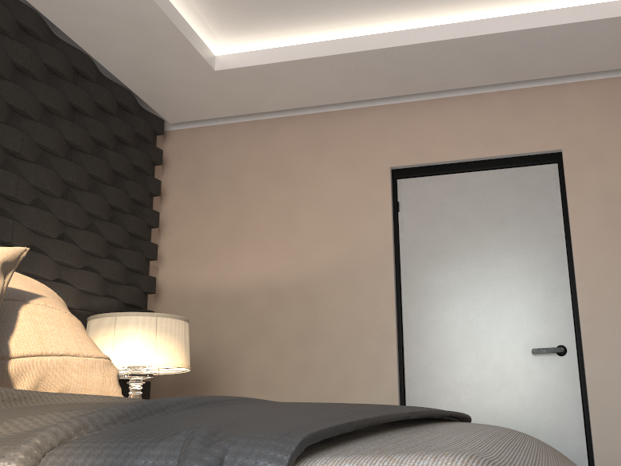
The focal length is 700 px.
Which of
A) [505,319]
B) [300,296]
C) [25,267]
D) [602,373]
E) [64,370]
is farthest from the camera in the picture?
[300,296]

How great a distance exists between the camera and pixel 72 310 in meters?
3.50

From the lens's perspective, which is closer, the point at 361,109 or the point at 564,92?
the point at 564,92

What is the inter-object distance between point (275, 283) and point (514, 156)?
62.2 inches

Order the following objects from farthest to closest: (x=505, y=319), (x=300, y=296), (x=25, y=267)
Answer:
(x=300, y=296)
(x=505, y=319)
(x=25, y=267)

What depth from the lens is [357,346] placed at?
3.92m

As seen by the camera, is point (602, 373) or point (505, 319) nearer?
point (602, 373)

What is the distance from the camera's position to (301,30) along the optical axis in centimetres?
383

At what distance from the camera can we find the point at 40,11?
3416 mm

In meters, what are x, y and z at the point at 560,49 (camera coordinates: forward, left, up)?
(3.60, -1.32, 0.97)

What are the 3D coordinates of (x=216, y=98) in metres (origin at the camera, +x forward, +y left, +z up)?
(4.22, 0.54, 0.79)

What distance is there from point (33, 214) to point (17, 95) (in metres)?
0.52

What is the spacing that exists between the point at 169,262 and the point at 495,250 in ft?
6.47

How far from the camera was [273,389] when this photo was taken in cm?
400

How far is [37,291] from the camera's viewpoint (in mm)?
1761

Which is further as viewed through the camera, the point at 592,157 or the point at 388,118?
the point at 388,118

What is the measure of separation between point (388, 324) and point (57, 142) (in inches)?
75.3

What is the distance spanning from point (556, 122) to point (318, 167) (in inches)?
56.4

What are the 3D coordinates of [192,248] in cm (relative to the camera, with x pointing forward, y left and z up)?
(439, 71, -9)

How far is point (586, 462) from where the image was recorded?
11.3 feet

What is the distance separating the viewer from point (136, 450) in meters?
0.56

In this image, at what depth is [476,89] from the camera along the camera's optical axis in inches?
161

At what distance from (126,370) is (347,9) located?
6.77ft
